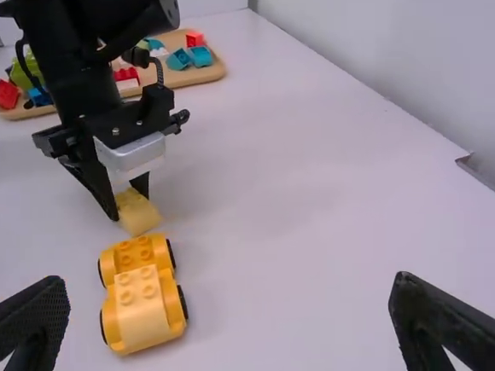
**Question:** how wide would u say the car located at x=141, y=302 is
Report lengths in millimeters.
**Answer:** around 55 mm

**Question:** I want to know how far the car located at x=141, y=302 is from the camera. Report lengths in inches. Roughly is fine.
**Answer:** around 9 in

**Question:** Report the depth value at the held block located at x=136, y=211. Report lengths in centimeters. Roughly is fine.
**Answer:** around 33 cm

